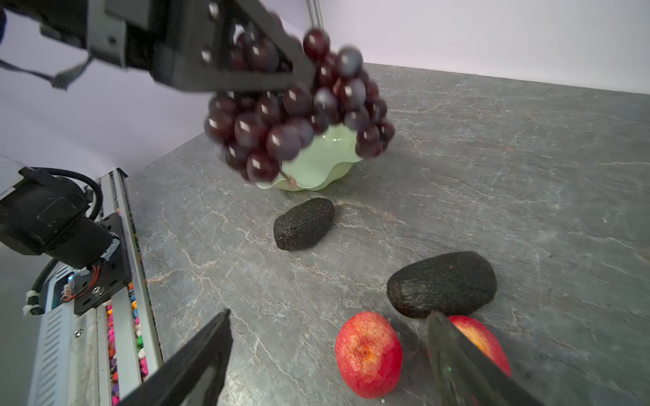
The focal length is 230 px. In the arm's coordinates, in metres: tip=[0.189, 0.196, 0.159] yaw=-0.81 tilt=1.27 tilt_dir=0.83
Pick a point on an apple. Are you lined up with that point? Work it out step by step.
Apple: at (366, 348)
Where the gripper would land if it went straight down: (358, 377)
Offset right in the image ≈ 0.008 m
Offset up in the image ≈ 0.016 m
Image right, in the arm's axes = (cos(yaw), sin(yaw)) = (cos(-0.81), sin(-0.81)) = (0.689, -0.724)
Image up, in the arm's axes = (-sin(yaw), cos(yaw)) = (0.724, 0.689)
Move = offset right · image right + offset up · image up = 0.008 · (0.689, -0.724) + 0.016 · (0.724, 0.689) = (0.017, 0.005) m
New position = tip + move = (0.189, 0.196) + (0.017, 0.005) = (0.206, 0.201) m
Length of the move = √(0.017² + 0.005²) = 0.018 m
Lined up (within 0.02 m)? 0.018 < 0.02, so yes
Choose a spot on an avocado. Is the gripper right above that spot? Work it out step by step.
Avocado: at (448, 284)
Where the gripper would land if it went straight down: (358, 377)
Offset right in the image ≈ 0.083 m
Offset up in the image ≈ 0.057 m
Image right, in the arm's axes = (cos(yaw), sin(yaw)) = (cos(-0.81), sin(-0.81)) = (0.689, -0.724)
Image up, in the arm's axes = (-sin(yaw), cos(yaw)) = (0.724, 0.689)
Move = offset right · image right + offset up · image up = 0.083 · (0.689, -0.724) + 0.057 · (0.724, 0.689) = (0.098, -0.021) m
New position = tip + move = (0.189, 0.196) + (0.098, -0.021) = (0.287, 0.175) m
Length of the move = √(0.098² + (-0.021)²) = 0.100 m
Lined up (within 0.02 m)? 0.100 ≥ 0.02, so no
